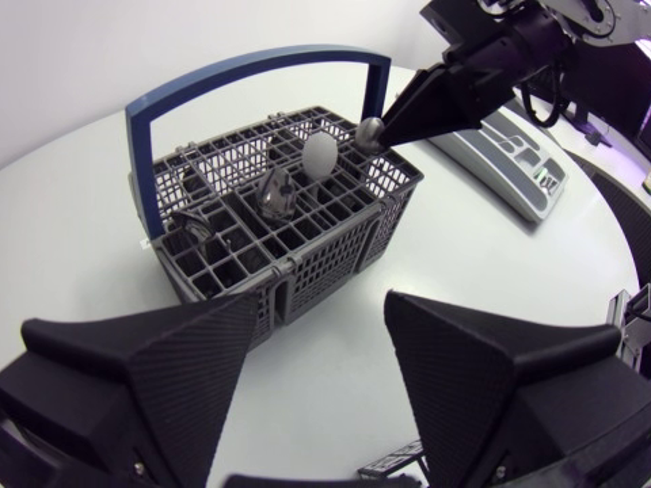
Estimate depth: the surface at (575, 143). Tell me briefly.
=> It's about 0.803 m away.
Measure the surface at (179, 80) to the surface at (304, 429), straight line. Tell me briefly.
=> About 0.266 m.
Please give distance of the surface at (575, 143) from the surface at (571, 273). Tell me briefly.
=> It comes to 0.778 m.
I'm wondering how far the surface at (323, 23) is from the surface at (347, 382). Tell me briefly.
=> roughly 0.817 m
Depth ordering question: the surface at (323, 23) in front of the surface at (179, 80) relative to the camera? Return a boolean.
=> false
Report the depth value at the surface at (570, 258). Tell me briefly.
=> About 0.407 m.
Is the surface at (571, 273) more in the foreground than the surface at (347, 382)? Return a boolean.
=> false
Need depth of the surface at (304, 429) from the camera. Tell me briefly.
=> Roughly 0.226 m.
